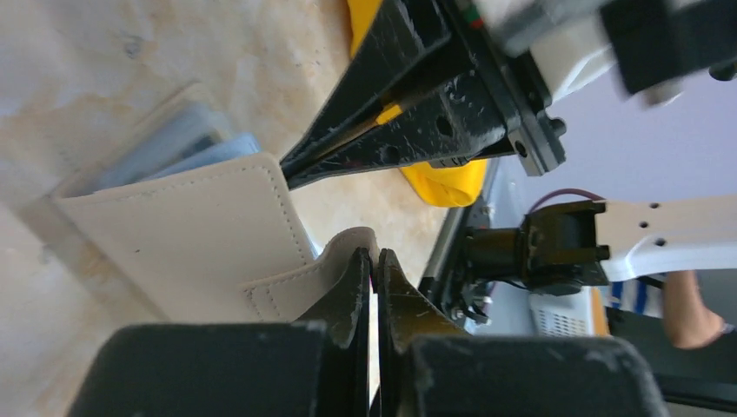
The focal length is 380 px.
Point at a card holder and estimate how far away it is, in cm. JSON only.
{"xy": [198, 229], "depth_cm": 12.3}
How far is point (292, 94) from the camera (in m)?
0.230
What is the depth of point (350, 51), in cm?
28.2
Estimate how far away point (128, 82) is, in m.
0.150
